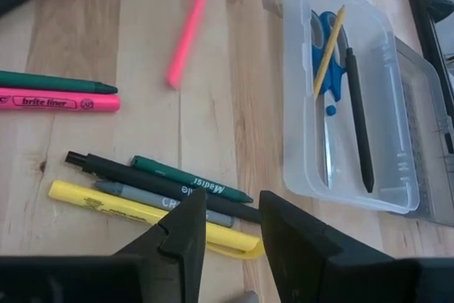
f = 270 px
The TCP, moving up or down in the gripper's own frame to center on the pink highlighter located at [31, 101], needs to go 3.3 centimeters up.
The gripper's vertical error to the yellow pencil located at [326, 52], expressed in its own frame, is 5.5 centimeters up.
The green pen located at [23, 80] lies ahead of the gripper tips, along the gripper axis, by 4.2 centimeters.
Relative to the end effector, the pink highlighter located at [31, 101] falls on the left.
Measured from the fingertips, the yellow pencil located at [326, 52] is 21.3 centimeters away.
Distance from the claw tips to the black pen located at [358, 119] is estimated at 21.3 centimeters.
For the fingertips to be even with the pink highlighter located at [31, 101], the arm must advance 3.8 centimeters.
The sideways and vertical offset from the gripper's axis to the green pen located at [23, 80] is 10.2 centimeters left and 4.3 centimeters up.
